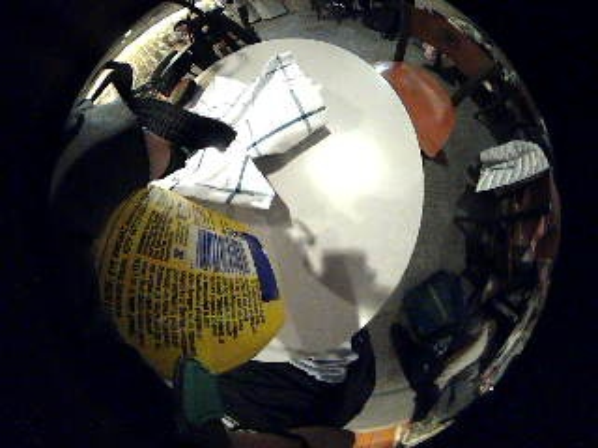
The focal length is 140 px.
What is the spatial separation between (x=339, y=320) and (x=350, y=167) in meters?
0.178

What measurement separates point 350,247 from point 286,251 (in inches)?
2.82

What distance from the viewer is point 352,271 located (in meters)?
0.139

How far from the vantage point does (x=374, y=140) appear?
5.06 inches

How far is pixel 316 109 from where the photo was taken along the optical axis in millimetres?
113

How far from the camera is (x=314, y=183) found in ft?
0.492

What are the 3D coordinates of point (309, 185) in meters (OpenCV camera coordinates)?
(0.006, -0.033, 0.152)

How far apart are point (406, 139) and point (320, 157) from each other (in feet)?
0.321

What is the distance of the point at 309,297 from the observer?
0.156 meters

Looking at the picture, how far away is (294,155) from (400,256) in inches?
6.28

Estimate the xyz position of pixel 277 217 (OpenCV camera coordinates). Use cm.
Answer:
(-3.1, 0.2, 16.4)

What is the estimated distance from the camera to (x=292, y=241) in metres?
0.159

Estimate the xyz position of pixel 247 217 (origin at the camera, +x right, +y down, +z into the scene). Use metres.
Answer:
(-0.073, 0.002, 0.177)

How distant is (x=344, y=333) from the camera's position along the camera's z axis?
0.140 metres

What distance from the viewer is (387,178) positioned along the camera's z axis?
0.127m

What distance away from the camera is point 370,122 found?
0.419ft

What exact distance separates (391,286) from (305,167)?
0.526ft

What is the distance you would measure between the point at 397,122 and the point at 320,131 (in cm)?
8.9
